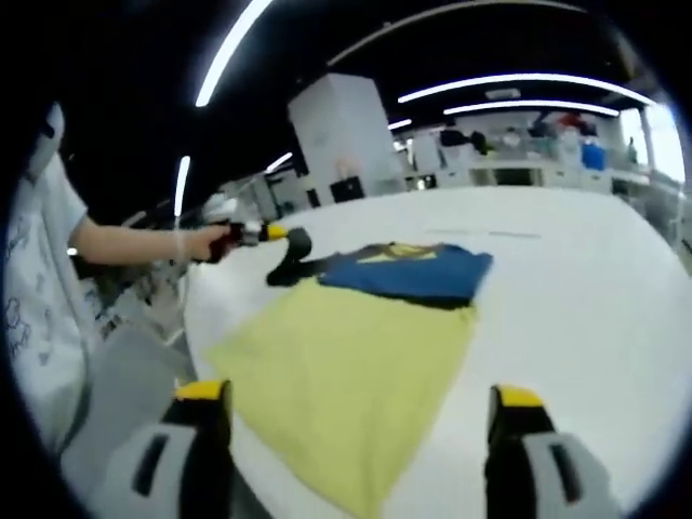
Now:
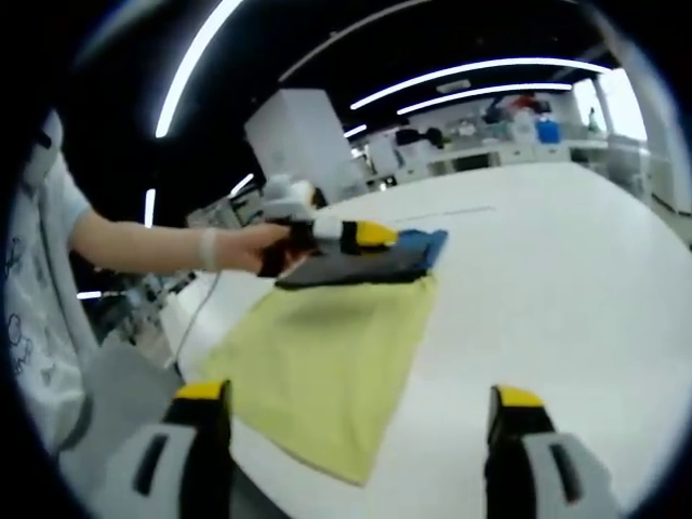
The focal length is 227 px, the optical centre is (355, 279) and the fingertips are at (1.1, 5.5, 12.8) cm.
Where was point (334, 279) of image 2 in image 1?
[368, 287]
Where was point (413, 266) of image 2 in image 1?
[455, 291]
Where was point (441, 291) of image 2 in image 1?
[481, 323]
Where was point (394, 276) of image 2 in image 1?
[433, 298]
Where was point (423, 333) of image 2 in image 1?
[460, 369]
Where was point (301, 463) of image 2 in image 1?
[309, 488]
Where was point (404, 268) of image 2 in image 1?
[446, 291]
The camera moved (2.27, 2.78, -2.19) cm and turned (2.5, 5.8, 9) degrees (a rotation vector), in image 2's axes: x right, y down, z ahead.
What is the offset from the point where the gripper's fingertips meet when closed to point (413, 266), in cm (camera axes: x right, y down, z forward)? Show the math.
In image 1: (455, 291)
Lens distortion: small
With the camera's turn undone = (455, 291) rotated by (-2.5, -5.8, -9) degrees = (430, 287)
Disparity in y = 287 - 266 = 21 px
Pixels from centre = 287 - 279 = 8 px
Depth = (focal length × move down - pixels from centre × move ahead) / disparity = (227 × 2.78 - 8 × (-2.19)) / 21 = (631.06 - (-17.52)) / 21 = 648.58 / 21 = 30.9 cm
Right of the camera ≈ 8.1 cm
Down from the camera ≈ -1.8 cm
From the fingertips = (right, down, depth) - fingertips = (8.1, -1.8, 30.9) - (1.1, 5.5, 12.8) = (7.0, -7.3, 18.1) cm
Between the fingers? no
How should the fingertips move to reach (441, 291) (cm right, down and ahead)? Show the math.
In image 1: (481, 323)
Lens distortion: too large to triangulate
Depth ≈ 26.3 cm
Right of the camera ≈ 10.5 cm
Down from the camera ≈ 1.5 cm
From the fingertips = (right, down, depth) - fingertips = (10.5, 1.5, 26.3) - (1.1, 5.5, 12.8) = (9.4, -4.0, 13.5) cm
Between the fingers? no
